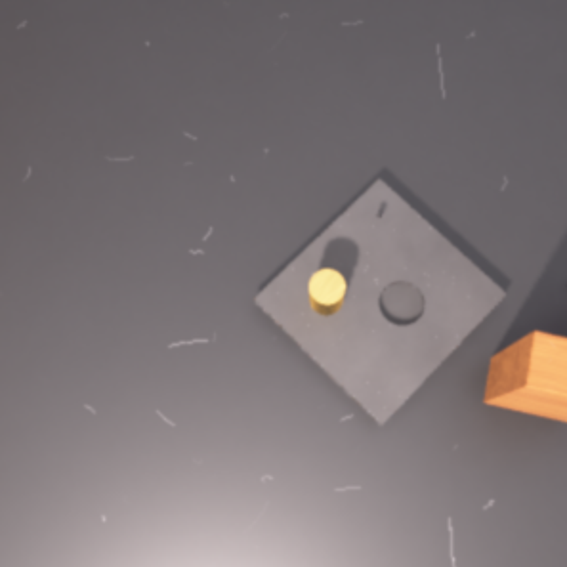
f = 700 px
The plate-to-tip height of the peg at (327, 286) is 3.5cm.
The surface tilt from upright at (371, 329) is 90 deg.
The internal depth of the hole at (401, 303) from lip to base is 0.8cm.
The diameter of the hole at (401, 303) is 3.3cm.
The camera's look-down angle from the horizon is 75 deg.
